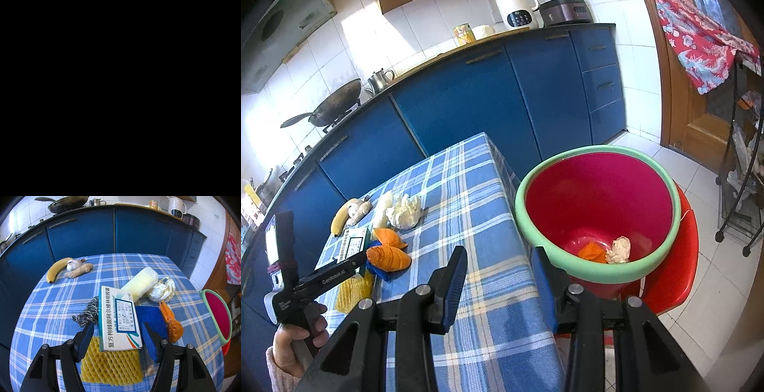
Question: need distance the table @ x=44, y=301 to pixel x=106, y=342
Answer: 0.215 meters

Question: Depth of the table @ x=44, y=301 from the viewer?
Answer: 0.193 meters

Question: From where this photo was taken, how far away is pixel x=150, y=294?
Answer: 0.170 meters

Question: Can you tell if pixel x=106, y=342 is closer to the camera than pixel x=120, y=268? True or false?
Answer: True

